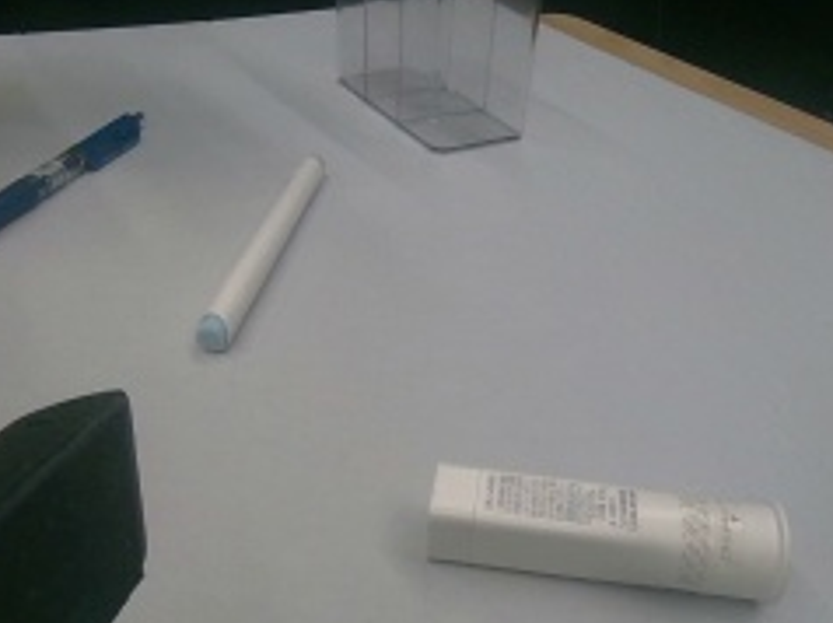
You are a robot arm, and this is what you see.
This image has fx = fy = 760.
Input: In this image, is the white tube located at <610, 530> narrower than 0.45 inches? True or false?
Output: false
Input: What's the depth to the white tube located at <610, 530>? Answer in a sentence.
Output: The white tube located at <610, 530> appears at a camera distance of 0.187 metres.
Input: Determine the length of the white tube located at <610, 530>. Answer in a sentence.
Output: Judging from the image, the white tube located at <610, 530> is about 0.087 metres long.
